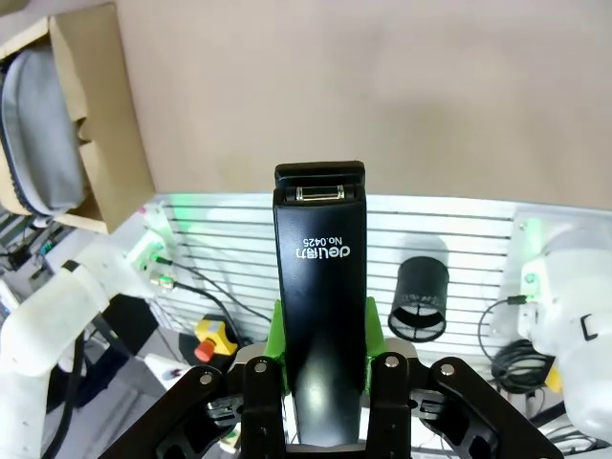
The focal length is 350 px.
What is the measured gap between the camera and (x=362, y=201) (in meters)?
0.106

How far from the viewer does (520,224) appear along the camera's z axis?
405mm

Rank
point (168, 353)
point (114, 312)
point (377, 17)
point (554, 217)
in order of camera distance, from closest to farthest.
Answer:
point (377, 17), point (554, 217), point (114, 312), point (168, 353)

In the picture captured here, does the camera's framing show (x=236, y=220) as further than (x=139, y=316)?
No

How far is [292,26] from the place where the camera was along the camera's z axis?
0.788 ft

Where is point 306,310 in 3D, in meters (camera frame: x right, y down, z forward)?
(0.000, 0.024, 0.114)

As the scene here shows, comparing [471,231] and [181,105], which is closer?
[181,105]

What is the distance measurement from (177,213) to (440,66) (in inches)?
20.99

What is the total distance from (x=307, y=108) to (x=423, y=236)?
0.284 meters

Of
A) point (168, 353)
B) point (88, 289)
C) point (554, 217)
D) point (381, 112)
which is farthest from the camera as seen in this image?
point (168, 353)

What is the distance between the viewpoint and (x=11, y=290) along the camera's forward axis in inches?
63.37

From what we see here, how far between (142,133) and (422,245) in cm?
40.1

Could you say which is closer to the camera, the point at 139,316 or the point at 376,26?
the point at 376,26

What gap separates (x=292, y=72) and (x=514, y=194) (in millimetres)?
214

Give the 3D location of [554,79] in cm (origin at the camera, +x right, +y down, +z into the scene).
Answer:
(18.5, -11.7, 19.3)

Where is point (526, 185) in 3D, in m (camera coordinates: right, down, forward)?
(0.185, -0.043, 0.250)

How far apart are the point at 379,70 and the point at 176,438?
26.1cm

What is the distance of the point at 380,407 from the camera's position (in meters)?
0.092

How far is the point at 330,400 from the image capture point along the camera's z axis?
0.123 m

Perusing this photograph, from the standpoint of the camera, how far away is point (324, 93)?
0.267m

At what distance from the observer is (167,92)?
1.018 ft

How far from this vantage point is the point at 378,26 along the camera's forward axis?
22.1 cm

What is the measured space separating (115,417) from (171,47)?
420.0cm
